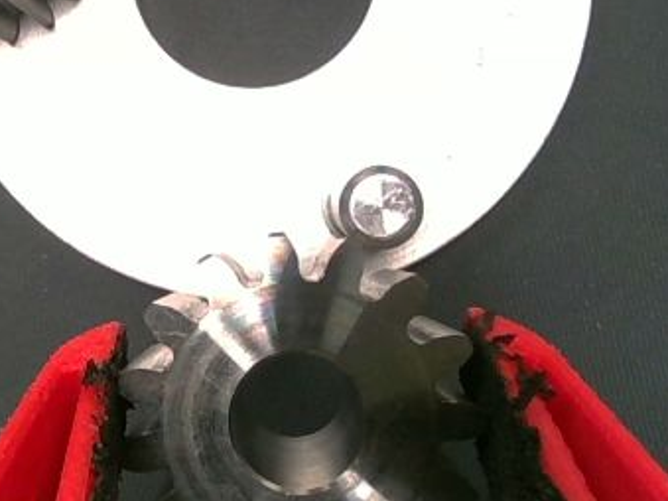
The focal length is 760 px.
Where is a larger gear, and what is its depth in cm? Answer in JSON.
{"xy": [296, 395], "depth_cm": 8.9}
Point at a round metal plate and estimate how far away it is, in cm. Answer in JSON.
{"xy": [152, 166], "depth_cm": 15.9}
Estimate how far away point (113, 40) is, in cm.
16.0
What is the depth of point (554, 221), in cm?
16.0
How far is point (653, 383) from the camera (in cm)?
15.8
